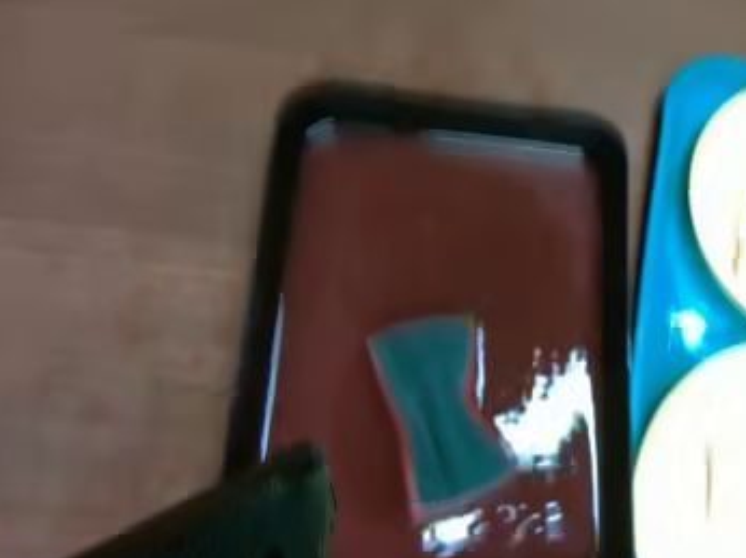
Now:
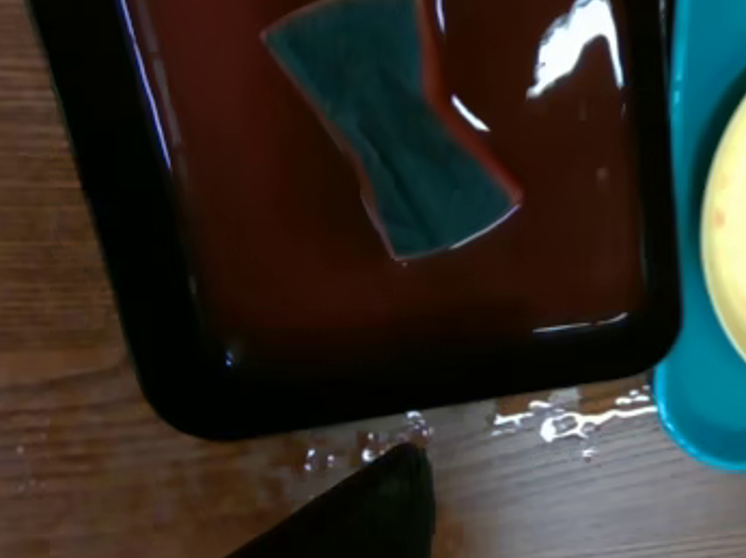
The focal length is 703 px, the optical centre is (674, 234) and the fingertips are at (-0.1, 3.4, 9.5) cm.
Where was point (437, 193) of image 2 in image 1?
[462, 453]
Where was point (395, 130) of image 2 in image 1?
[443, 407]
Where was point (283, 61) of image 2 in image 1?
[377, 357]
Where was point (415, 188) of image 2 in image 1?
[447, 450]
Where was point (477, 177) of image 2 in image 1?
[490, 447]
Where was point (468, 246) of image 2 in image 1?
[476, 500]
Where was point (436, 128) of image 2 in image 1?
[469, 411]
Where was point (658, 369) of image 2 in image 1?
out of view
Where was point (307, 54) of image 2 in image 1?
[397, 351]
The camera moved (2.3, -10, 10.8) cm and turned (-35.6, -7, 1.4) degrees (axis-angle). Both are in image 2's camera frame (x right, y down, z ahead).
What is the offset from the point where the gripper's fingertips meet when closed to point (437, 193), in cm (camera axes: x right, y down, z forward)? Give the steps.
In image 1: (462, 453)
Lens distortion: small
Corrected for the turn = (462, 453) rotated by (35.6, 7, -1.4) degrees = (554, 5)
Disparity in y = 5 − 193 = -188 px
Pixels from centre = 5 − 234 = -229 px
Depth = (focal length × move down − pixels from centre × move ahead) ÷ disparity = (703 × (-10) − (-229) × 10.8) ÷ (-188) = (-7030 − (-2473.2)) ÷ (-188) = -4556.8 ÷ (-188) = 24.2 cm
Right of the camera = (x − centre x) × depth ÷ focal length = (437 − 674) × 24.2 ÷ 703 = -8.2 cm
Down from the camera = (y − centre y) × depth ÷ focal length = (193 − 234) × 24.2 ÷ 703 = -1.4 cm
Offset = (right, down, depth) − fingertips = (-8.2, -1.4, 24.2) − (-0.1, 3.4, 9.5) = (-8.1, -4.8, 14.7) cm
Between the fingers? no
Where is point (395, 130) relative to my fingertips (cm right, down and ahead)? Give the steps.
In image 1: (443, 407)
Lens distortion: small
Corrected for the turn = (443, 407) rotated by (35.6, 7, -1.4) degrees = (528, -41)
Disparity in y = -41 − 130 = -171 px
Pixels from centre = -41 − 234 = -275 px
Depth = (focal length × move down − pixels from centre × move ahead) ÷ disparity = (703 × (-10) − (-275) × 10.8) ÷ (-171) = (-7030 − (-2970)) ÷ (-171) = -4060 ÷ (-171) = 23.7 cm
Right of the camera = (x − centre x) × depth ÷ focal length = (395 − 674) × 23.7 ÷ 703 = -9.4 cm
Down from the camera = (y − centre y) × depth ÷ focal length = (130 − 234) × 23.7 ÷ 703 = -3.5 cm
Offset = (right, down, depth) − fingertips = (-9.4, -3.5, 23.7) − (-0.1, 3.4, 9.5) = (-9.3, -6.9, 14.2) cm
Between the fingers? no
